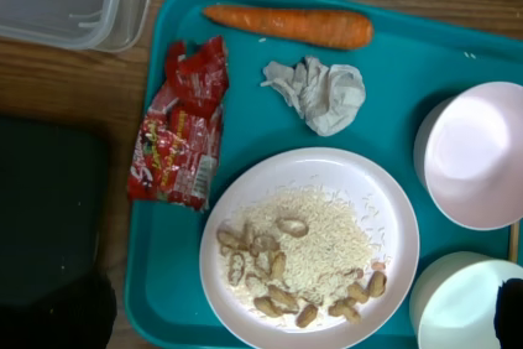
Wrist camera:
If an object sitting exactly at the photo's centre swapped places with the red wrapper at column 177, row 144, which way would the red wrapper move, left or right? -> right
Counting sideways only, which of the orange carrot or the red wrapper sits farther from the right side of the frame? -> the red wrapper
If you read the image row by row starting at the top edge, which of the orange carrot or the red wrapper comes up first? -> the orange carrot
